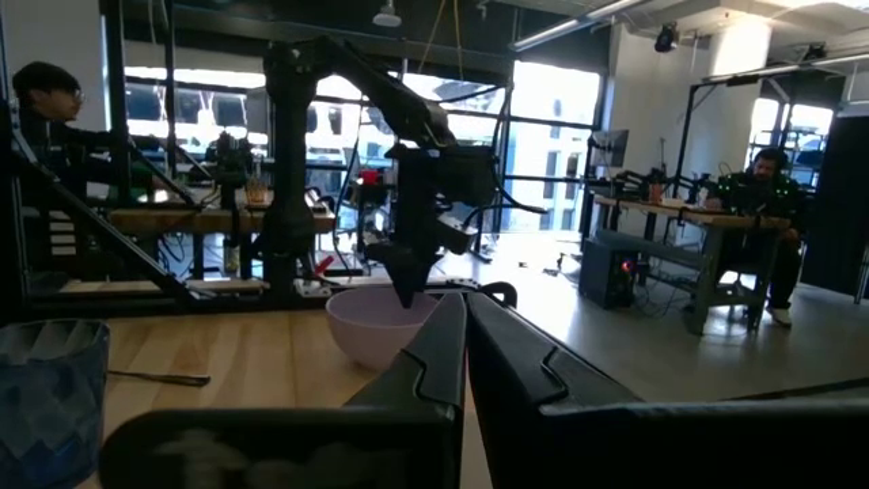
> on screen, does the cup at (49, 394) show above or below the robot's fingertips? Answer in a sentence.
In the picture, the cup at (49, 394) is below the robot's fingertips.
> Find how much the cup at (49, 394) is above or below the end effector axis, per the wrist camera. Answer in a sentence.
The TCP, moving up or down in the tool frame to center on the cup at (49, 394), needs to go 157 millimeters down.
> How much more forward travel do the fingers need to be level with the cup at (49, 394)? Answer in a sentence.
In the gripper's forward direction, the gap from the tips to the cup at (49, 394) measures 159 millimeters.
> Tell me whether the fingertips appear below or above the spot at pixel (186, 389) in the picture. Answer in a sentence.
In the picture, the fingertips are above the spot at pixel (186, 389).
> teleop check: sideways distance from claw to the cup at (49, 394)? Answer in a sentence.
The left/right displacement of the cup at (49, 394) relative to the tool tip is 285 millimeters to the left.
